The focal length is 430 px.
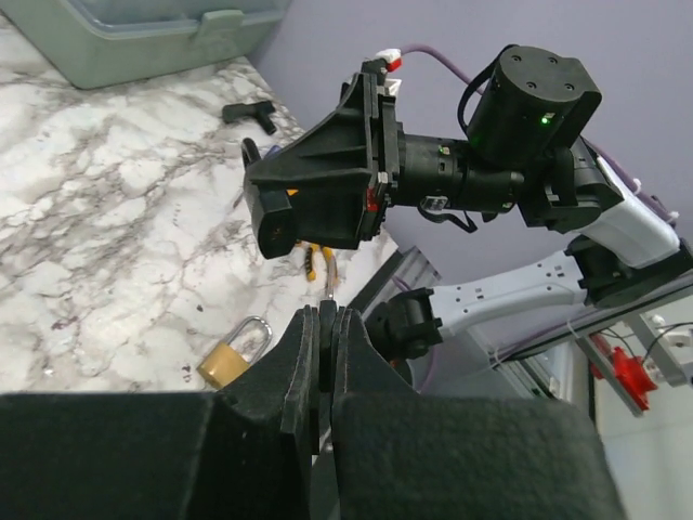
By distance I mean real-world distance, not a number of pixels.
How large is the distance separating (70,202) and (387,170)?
0.397 meters

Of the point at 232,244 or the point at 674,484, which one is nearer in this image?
the point at 232,244

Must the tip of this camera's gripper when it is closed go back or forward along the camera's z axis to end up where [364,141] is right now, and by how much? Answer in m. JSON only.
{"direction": "forward", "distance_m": 0.138}

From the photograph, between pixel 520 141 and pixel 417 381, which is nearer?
pixel 520 141

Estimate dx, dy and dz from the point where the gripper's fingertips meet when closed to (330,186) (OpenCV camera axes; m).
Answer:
(-0.006, -0.070, 0.131)

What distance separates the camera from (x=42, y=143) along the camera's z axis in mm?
494

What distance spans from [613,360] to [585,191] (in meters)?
1.274

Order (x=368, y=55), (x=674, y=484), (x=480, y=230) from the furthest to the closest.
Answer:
(x=674, y=484) > (x=480, y=230) > (x=368, y=55)

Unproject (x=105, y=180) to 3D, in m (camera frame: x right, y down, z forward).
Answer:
(-0.305, -0.106, 0.525)

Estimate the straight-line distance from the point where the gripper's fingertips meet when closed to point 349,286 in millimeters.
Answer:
584

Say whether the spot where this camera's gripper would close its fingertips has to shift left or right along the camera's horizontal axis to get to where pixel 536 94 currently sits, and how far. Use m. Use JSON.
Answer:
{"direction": "right", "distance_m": 0.120}

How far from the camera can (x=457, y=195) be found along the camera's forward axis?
1.077ft

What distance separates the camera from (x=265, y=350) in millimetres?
561

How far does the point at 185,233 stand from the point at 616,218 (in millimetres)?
503

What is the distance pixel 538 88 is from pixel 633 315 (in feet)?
2.162

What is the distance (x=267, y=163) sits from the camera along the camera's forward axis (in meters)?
0.280

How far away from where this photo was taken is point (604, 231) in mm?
426

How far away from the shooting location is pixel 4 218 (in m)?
0.432

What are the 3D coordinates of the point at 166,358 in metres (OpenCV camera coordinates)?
(-0.206, 0.104, 0.473)

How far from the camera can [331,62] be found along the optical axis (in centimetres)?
81.4

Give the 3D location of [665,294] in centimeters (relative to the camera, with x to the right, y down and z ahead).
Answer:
(52.7, 4.8, 70.1)

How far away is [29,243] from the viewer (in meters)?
0.436

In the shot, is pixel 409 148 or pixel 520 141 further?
pixel 409 148

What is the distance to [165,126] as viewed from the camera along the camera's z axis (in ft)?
2.066

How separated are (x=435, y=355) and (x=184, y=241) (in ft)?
1.602

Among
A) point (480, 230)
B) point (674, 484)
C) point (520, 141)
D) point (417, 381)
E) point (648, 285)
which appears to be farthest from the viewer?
point (674, 484)

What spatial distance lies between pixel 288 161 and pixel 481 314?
393 millimetres
